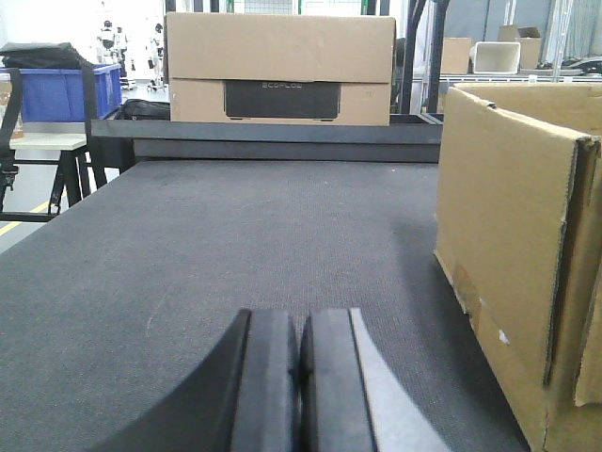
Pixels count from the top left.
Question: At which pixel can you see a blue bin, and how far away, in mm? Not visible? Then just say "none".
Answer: column 59, row 92, 1399 millimeters

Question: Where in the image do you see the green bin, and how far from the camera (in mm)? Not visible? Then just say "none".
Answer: none

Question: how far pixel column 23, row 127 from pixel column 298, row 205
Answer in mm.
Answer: 1086

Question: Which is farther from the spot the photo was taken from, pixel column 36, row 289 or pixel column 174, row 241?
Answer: pixel column 174, row 241

